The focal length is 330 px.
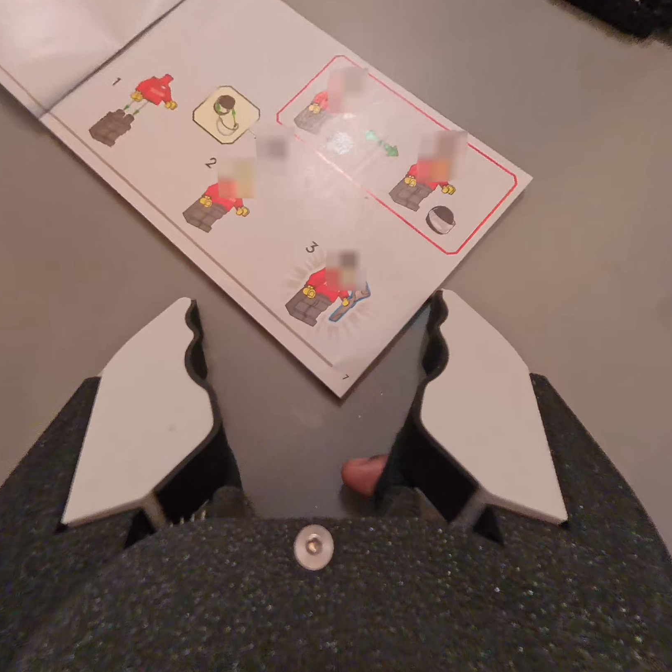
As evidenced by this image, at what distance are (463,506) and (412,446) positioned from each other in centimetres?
1.5

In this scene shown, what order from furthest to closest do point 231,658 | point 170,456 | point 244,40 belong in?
point 244,40, point 170,456, point 231,658

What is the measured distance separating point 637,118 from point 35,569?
0.26 m

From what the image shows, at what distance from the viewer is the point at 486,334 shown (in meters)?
0.10

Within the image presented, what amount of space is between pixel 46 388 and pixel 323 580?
0.470 feet

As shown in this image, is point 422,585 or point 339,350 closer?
point 422,585

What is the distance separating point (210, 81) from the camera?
0.502ft

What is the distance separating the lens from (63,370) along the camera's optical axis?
0.13 metres

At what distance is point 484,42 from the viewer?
0.530 ft

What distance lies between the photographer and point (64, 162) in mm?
145

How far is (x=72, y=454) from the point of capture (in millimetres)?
66

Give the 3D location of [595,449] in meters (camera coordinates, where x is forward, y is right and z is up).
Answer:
(0.071, 0.052, -0.023)

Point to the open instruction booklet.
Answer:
[249, 186]

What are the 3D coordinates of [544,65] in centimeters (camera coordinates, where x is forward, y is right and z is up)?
(16.1, 10.2, 13.3)

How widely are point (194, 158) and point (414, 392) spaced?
143 mm

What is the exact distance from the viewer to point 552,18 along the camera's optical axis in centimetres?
16.5

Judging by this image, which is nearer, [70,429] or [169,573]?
[169,573]

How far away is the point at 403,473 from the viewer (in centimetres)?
13.0

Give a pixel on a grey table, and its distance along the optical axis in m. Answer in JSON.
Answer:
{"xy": [9, 263], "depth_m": 0.137}
